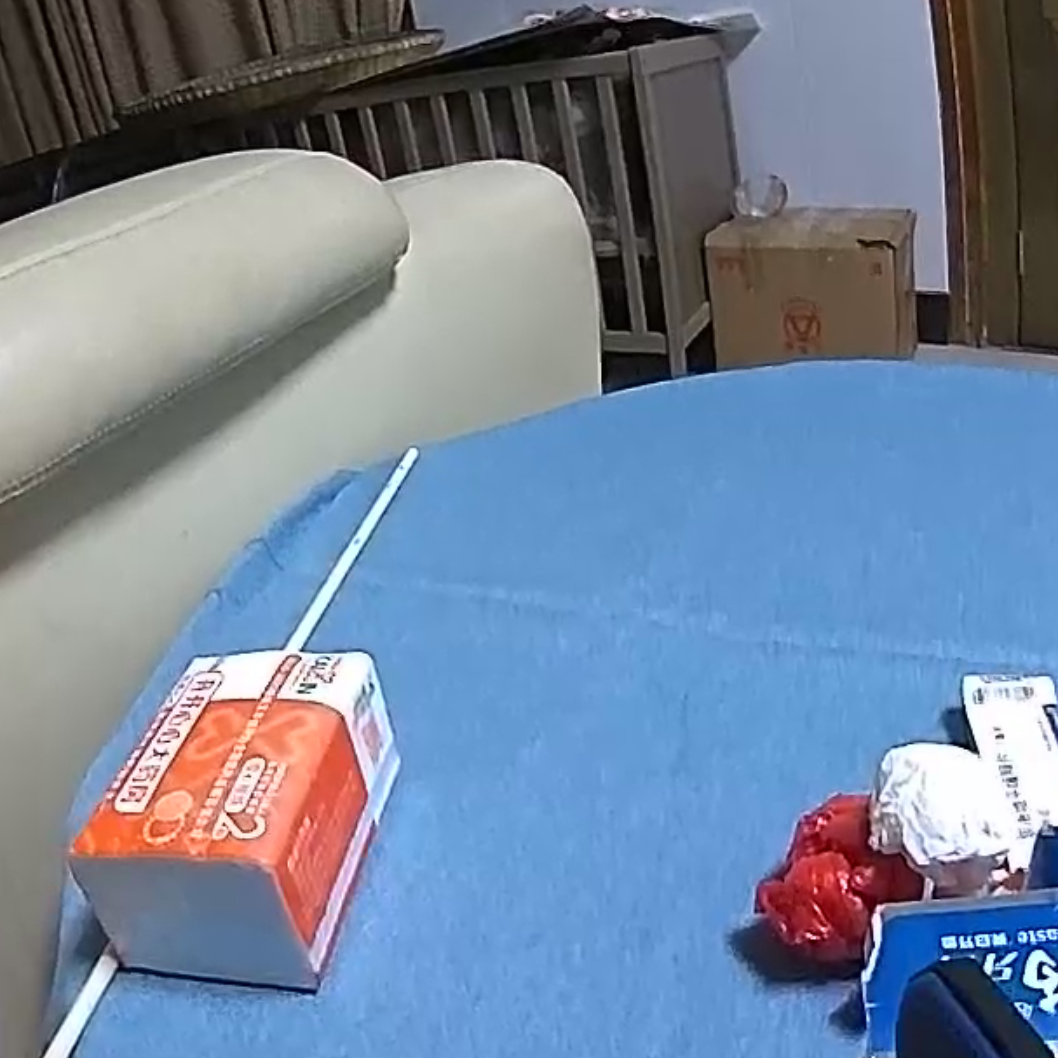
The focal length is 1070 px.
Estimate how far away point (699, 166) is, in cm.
227.1
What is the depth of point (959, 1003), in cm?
9.9
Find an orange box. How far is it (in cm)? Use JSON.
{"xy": [220, 860], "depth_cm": 40.5}
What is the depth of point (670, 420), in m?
0.845
